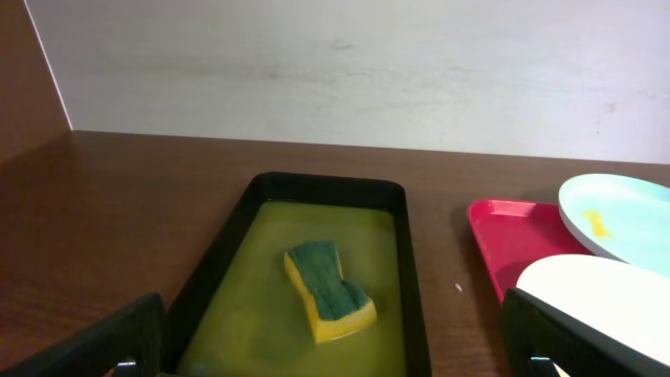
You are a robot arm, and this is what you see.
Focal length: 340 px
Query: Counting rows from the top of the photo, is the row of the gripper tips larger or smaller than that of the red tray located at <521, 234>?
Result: The row number is larger for the gripper tips.
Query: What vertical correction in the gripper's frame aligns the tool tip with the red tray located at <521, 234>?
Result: The TCP, moving up or down in the gripper's frame to center on the red tray located at <521, 234>, needs to go 15.7 cm down.
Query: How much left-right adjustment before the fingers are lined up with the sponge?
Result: Measured sideways from the fingers, the position of the sponge is 0.2 cm to the right.
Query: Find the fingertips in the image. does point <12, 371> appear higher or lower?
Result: In the image, point <12, 371> appears lower than the fingertips.
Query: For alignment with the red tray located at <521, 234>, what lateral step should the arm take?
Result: The left-right offset of the red tray with respect to the end effector is 22.5 cm to the right.
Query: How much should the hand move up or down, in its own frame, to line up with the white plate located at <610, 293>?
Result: The up/down offset of the white plate located at <610, 293> from the tool axis, in the tool frame, is 16.2 cm down.
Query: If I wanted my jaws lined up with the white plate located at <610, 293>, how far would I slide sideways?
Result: Compared with the fingertips, the white plate located at <610, 293> sits off to the side by 26.7 cm to the right.
